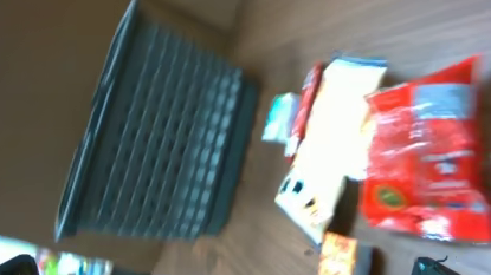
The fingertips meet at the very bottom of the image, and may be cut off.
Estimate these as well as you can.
fingertip-to-snack bag located at (424,201) distance (inches) ... 11.1
